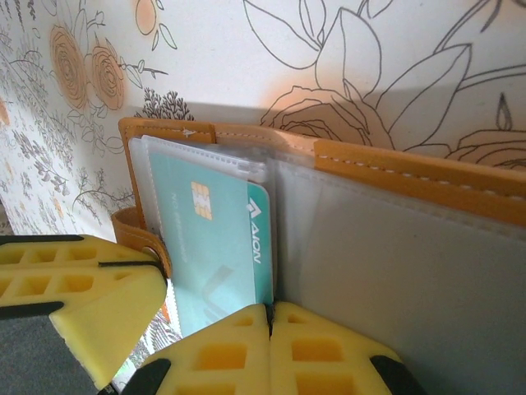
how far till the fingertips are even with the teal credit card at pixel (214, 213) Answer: 1.2 centimetres
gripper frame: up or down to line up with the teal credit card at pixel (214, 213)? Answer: up
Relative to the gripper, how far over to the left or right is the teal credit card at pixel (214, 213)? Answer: left by 1.6 centimetres
